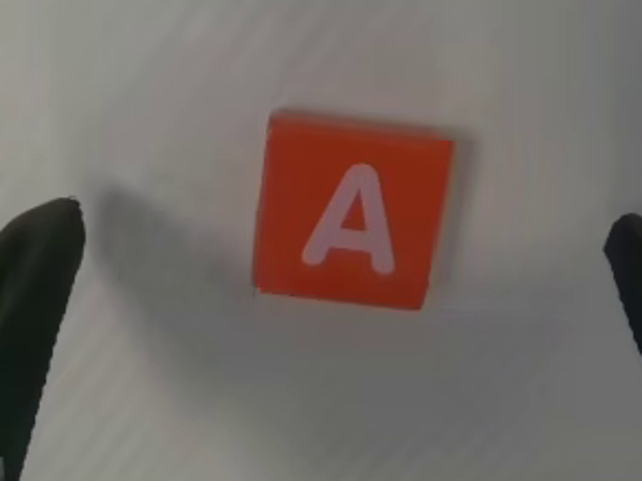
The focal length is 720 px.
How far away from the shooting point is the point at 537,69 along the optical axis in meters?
0.128

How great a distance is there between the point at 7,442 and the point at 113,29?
7.1 cm

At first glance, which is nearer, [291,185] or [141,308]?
[291,185]

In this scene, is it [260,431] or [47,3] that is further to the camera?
[260,431]

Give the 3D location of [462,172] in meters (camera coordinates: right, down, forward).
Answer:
(0.026, -0.012, 0.133)

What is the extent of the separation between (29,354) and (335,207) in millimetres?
52

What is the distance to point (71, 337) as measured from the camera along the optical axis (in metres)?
0.139

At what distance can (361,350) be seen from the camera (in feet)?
0.464

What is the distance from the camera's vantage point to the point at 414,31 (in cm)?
12.5

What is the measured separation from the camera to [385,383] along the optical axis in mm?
144

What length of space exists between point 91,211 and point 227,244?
26mm

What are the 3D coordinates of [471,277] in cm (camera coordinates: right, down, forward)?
(2.9, 0.7, 13.8)

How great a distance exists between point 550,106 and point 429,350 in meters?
0.051

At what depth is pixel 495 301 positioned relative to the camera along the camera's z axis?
0.458 feet

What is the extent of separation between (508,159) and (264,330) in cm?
5.6

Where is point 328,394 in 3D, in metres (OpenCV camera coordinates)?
(0.001, 0.031, 0.144)

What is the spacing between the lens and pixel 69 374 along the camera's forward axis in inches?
5.54

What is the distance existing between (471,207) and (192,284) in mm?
55

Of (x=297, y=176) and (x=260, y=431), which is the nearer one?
(x=297, y=176)

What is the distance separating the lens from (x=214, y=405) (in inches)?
5.66

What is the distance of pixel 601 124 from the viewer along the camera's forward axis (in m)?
0.131
